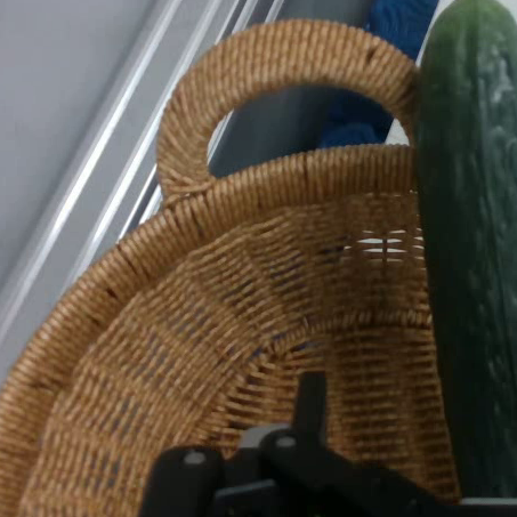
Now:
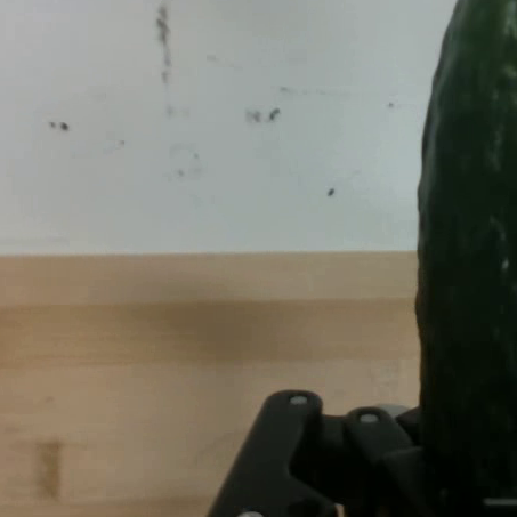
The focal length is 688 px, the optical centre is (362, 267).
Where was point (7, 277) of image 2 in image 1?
out of view
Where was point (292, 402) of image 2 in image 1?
on the gripper
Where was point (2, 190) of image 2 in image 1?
out of view
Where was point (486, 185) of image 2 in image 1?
moved
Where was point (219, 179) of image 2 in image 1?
out of view
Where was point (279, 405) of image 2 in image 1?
on the gripper
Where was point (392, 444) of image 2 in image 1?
moved
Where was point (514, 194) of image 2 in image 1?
moved
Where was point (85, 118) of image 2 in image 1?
out of view
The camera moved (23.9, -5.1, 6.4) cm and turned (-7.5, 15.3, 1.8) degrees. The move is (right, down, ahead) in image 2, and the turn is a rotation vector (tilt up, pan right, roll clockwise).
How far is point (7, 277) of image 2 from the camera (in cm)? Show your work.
Match in image 1: out of view, so can't triangulate
Estimated depth ~ 27.6 cm
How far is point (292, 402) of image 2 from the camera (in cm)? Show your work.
Match in image 1: it moves with the camera, so can't triangulate
Estimated depth ~ 14.1 cm
